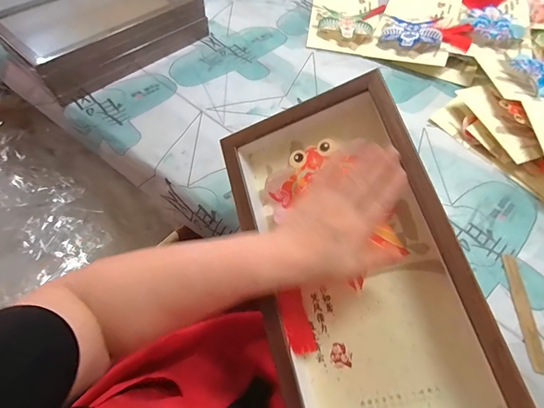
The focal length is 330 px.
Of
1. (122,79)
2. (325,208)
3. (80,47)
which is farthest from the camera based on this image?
(122,79)

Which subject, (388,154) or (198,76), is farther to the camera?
(198,76)

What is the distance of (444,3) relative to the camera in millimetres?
774

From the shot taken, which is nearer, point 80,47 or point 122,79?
point 80,47

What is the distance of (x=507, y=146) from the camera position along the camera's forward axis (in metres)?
0.56

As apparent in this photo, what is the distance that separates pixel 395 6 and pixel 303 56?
1.109 ft

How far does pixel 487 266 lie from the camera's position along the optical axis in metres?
0.47

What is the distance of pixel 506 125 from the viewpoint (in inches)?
22.60

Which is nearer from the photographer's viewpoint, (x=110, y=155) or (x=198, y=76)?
(x=110, y=155)

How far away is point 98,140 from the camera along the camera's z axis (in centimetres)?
59.4

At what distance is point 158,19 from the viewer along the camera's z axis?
0.63 m

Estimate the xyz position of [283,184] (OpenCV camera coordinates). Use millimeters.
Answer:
(14, -25, 385)

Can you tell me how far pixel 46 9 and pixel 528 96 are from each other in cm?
92.7

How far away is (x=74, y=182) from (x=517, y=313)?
0.80 meters

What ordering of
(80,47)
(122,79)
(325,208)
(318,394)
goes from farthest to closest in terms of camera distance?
(122,79), (80,47), (318,394), (325,208)

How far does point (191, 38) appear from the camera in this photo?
70.7 cm

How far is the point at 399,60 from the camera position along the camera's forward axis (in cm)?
69.4

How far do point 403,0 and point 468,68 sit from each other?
0.29 m

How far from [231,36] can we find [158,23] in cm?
16.9

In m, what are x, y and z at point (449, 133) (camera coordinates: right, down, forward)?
(0.334, -0.134, 0.598)

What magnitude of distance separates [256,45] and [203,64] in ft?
0.44

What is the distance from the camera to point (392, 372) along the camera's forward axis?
0.33 meters

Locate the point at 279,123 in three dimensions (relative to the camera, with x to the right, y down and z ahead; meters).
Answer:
(0.009, -0.093, 0.367)
